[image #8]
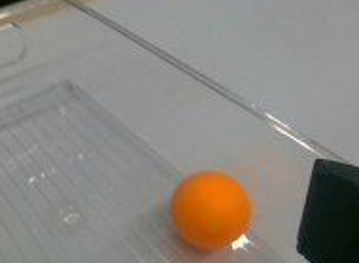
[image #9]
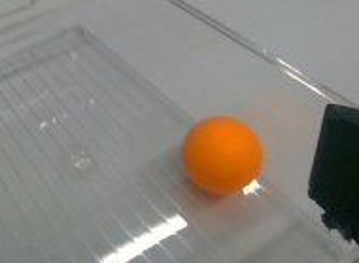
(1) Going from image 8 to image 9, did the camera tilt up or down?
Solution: Down.
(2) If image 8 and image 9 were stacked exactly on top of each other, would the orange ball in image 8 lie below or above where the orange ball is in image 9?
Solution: Below.
